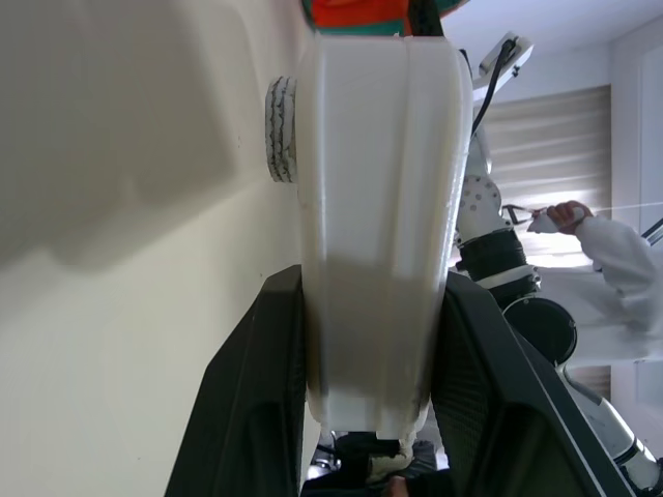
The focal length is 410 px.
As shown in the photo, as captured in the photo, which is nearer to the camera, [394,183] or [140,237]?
[394,183]

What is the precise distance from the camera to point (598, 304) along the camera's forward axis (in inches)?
38.49

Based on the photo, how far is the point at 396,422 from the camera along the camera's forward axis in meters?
0.082

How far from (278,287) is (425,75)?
43mm

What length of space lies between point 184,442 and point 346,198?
0.142ft

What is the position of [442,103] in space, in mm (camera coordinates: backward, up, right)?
(-63, 23, 17)

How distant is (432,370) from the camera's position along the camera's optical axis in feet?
0.253

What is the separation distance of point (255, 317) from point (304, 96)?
0.036 metres

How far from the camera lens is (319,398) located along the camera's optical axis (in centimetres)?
8.1

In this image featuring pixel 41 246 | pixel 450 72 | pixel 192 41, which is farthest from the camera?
pixel 192 41

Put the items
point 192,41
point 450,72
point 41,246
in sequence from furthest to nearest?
point 192,41 > point 41,246 > point 450,72

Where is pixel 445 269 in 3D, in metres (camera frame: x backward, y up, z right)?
(-0.069, -0.003, 0.020)

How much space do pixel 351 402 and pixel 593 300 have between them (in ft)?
3.646

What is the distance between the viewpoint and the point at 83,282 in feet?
0.429

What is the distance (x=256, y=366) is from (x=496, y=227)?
1.142ft

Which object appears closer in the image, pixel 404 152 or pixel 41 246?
pixel 404 152

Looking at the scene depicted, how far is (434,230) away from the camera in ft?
0.216

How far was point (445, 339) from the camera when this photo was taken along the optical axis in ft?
0.233

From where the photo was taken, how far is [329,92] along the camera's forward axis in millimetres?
63

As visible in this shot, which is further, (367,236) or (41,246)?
(41,246)

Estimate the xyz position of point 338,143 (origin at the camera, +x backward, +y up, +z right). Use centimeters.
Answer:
(-6.5, 1.7, 0.1)

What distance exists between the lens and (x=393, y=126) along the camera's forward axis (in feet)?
0.209

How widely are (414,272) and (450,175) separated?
0.017m
